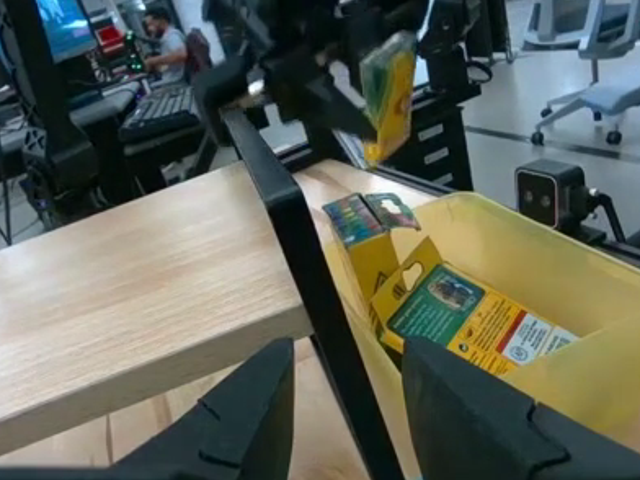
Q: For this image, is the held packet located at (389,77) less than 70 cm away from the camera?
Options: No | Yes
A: Yes
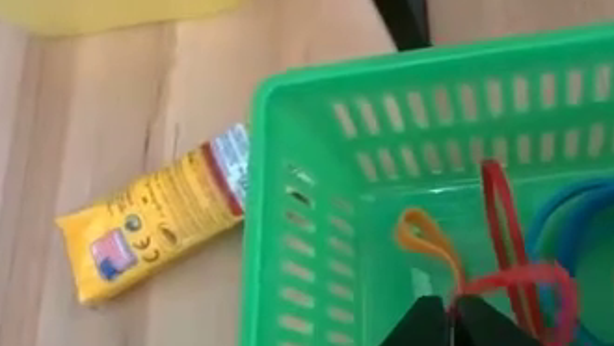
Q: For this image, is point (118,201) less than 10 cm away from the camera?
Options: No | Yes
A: No
